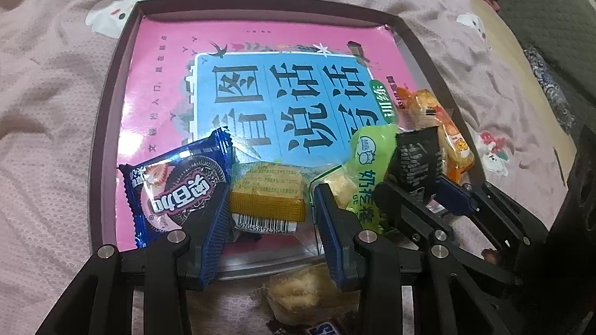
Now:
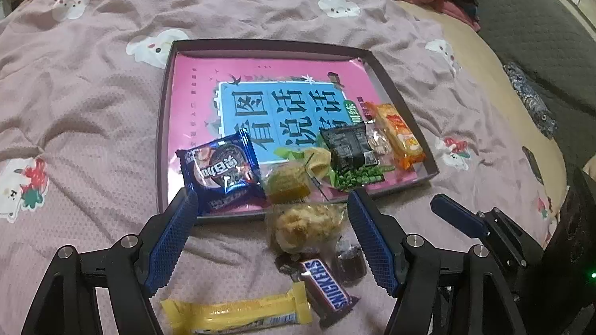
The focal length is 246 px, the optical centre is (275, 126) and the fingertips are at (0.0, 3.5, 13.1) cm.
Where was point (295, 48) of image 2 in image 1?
[304, 8]
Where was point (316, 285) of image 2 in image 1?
out of view
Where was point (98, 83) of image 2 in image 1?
[42, 66]
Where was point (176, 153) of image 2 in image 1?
[120, 169]
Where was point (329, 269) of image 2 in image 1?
[344, 334]
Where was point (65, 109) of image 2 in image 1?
[6, 103]
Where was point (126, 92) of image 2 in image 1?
[73, 75]
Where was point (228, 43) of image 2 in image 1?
[213, 0]
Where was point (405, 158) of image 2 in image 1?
[456, 170]
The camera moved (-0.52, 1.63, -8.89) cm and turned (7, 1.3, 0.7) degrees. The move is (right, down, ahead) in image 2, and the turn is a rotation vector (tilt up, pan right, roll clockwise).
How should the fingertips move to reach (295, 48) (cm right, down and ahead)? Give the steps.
Match in image 1: (304, 8)
Lens distortion: small
Without the rotation = (304, 8) rotated by (-7, -1.3, -0.7) degrees = (296, 43)
Shift in y = 43 - 48 = -5 px, too small to triangulate
Depth by eye: about 33.8 cm
Right of the camera: about 2.9 cm
Down from the camera: about -11.1 cm
Offset = (right, down, depth) - fingertips = (2.9, -11.1, 33.8) - (0.0, 3.5, 13.1) = (2.9, -14.6, 20.7) cm
If I closed now, would that point be between the fingertips? no
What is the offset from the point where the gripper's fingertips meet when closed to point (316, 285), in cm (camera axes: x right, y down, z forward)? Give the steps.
Match in image 1: out of view, so can't triangulate
Depth by eye: about 16.8 cm
Right of the camera: about 3.4 cm
Down from the camera: about 12.9 cm
Offset = (right, down, depth) - fingertips = (3.4, 12.9, 16.8) - (0.0, 3.5, 13.1) = (3.4, 9.4, 3.7) cm
If I closed now, would that point be between the fingertips? no
